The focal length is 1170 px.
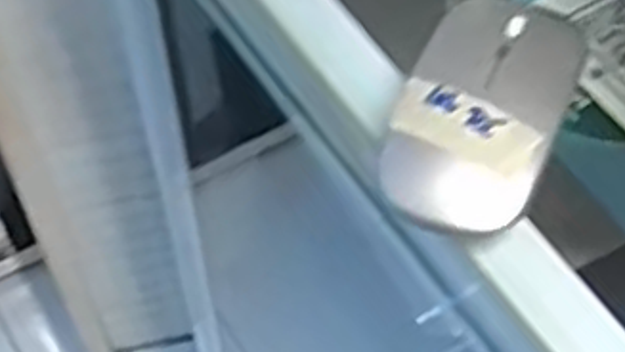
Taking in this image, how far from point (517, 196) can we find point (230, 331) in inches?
29.13

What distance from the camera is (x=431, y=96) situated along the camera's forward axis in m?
0.41

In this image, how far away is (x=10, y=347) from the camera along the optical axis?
4.911 ft

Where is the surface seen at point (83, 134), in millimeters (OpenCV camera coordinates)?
(-203, -36, 1051)

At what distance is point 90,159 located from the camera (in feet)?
3.55

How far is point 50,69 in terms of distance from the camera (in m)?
0.97

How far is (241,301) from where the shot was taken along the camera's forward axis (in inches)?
42.85

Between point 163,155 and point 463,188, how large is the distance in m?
0.57

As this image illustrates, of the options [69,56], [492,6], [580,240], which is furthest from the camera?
[69,56]

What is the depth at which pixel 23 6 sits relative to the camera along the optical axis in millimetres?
926

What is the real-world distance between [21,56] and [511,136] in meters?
0.65

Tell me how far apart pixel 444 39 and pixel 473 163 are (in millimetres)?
55

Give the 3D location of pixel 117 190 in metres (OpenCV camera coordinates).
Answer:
(-0.184, 0.014, 1.113)

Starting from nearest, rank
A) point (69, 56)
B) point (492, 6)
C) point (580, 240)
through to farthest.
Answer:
point (492, 6), point (580, 240), point (69, 56)

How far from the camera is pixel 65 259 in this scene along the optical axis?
1.23m

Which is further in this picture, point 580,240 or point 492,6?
point 580,240

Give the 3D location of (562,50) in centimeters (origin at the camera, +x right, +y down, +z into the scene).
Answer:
(9.9, -4.9, 46.1)

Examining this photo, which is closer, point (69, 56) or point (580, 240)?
point (580, 240)

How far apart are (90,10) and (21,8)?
0.175ft

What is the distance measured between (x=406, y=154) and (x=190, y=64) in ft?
1.23

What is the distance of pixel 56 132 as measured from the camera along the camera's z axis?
1.05 meters

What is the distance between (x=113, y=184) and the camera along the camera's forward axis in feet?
3.63
